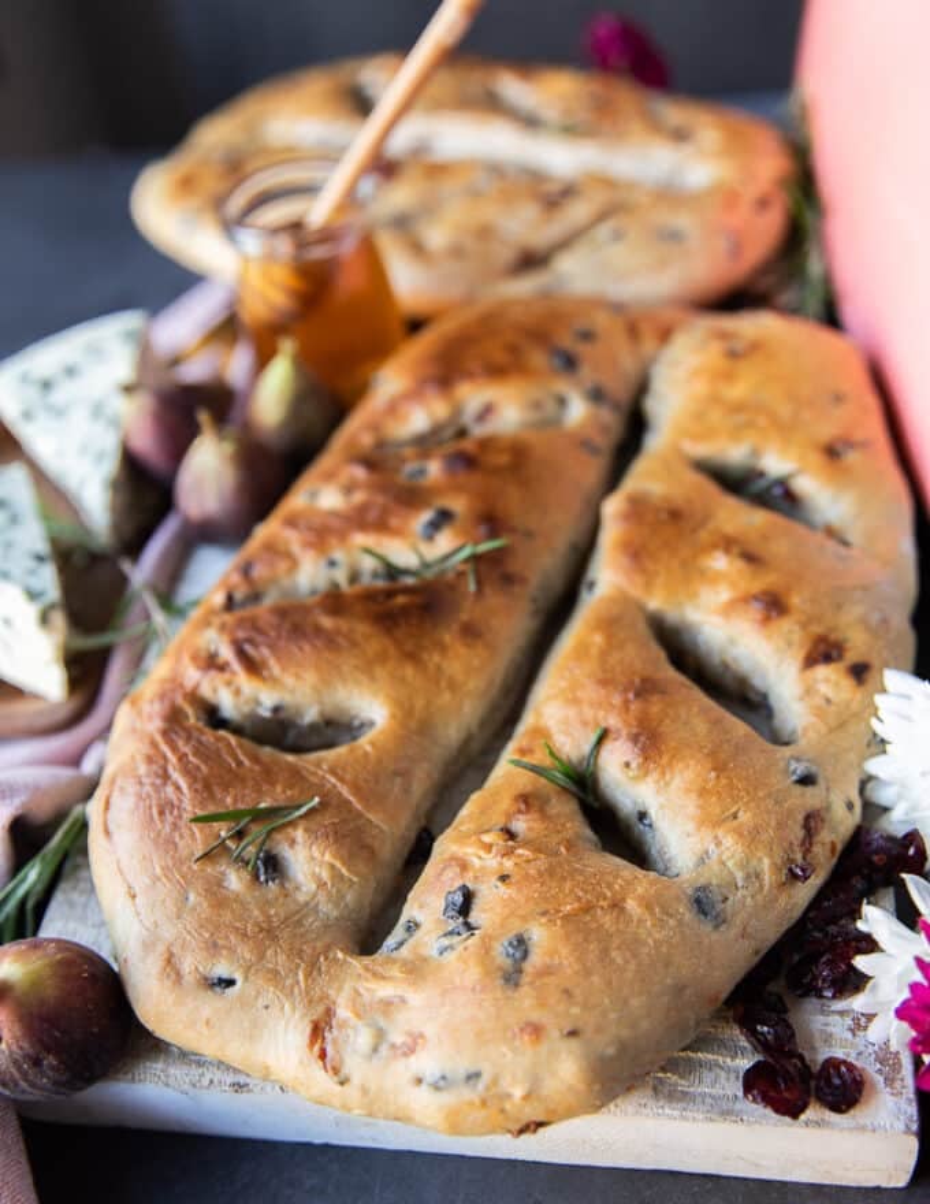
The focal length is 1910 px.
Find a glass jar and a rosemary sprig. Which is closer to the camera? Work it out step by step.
Glass jar: pixel (311, 277), depth ≈ 80.1 cm
Rosemary sprig: pixel (807, 230), depth ≈ 89.2 cm
Comparison: 80.1 < 89.2
Closer: glass jar
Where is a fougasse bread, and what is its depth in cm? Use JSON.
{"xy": [432, 668], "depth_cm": 66.1}
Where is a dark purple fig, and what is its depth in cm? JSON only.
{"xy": [227, 482], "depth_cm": 75.1}
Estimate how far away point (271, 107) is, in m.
0.985
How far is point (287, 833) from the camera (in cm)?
61.3
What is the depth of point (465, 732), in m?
0.657
